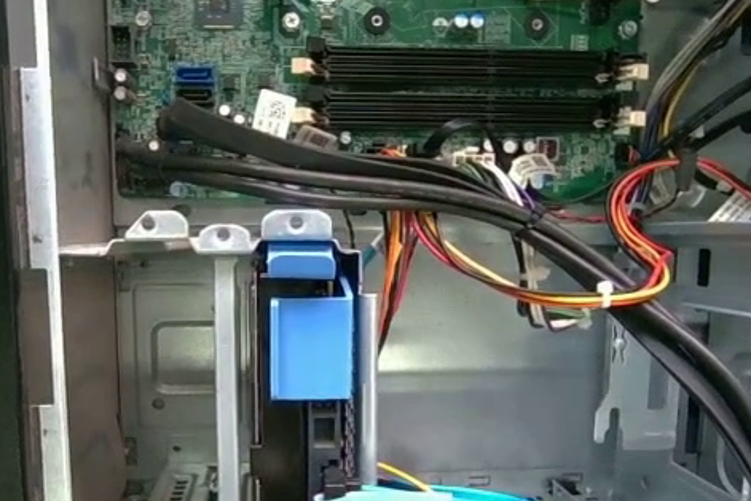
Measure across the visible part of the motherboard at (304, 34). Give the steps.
Actual size ≈ 22.9 cm
Opposite edges: (109, 13), (614, 68)
Size in pixels = √((614 - 109)² + (68 - 13)²) = 508 px
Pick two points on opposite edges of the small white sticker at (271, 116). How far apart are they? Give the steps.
Actual size ≈ 1.4 cm
Opposite edges: (267, 132), (279, 92)
Size in pixels = √((279 - 267)² + (132 - 92)²) = 42 px
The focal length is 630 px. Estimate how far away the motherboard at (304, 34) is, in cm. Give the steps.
Depth = focal length × actual size / size in pixels = 630 × 22.9 / 508 = 28.4 cm
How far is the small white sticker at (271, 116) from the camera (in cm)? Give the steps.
Depth = focal length × actual size / size in pixels = 630 × 1.4 / 42 = 21.0 cm
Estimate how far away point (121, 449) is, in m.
0.293
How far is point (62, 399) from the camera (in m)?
0.149
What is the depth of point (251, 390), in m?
0.168
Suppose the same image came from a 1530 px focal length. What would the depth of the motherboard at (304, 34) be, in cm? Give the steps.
Depth = focal length × actual size / size in pixels = 1530 × 22.9 / 508 = 69.0 cm
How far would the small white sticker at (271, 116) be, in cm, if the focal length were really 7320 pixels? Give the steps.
Depth = focal length × actual size / size in pixels = 7320 × 1.4 / 42 = 244.0 cm
